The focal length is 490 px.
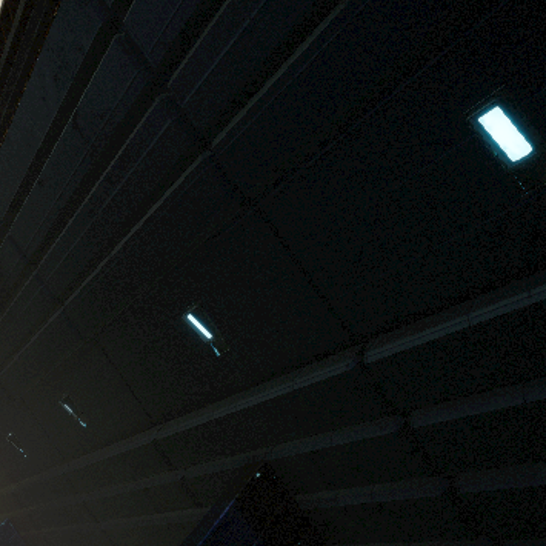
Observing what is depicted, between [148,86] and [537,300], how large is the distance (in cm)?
506

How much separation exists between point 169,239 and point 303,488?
172 inches

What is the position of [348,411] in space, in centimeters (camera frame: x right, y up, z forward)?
(101, -175, 667)

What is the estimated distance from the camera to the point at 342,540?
26.9ft

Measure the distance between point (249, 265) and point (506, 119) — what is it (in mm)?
3897

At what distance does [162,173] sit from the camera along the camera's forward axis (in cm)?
665

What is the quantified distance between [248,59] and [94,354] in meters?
7.96

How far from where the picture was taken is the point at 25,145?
8.42 meters

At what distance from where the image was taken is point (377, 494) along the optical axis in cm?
723

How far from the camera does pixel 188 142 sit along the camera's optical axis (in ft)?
20.0

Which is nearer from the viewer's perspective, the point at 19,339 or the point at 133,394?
the point at 133,394

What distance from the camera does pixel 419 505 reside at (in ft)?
22.0

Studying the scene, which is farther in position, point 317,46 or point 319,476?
point 319,476

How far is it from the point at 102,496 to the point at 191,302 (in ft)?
28.0

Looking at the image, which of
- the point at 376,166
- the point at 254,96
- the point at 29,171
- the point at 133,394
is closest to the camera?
the point at 376,166

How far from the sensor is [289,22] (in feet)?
14.7

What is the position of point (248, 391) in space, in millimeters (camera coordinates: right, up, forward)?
(-362, -1866, 8484)

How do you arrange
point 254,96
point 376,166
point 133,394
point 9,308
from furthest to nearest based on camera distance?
1. point 9,308
2. point 133,394
3. point 254,96
4. point 376,166

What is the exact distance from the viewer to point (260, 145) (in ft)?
17.8

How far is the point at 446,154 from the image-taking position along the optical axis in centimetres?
441

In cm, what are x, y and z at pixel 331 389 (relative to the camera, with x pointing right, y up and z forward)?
(79, -148, 667)

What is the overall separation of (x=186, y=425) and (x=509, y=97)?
794 centimetres

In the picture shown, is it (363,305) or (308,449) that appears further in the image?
(308,449)
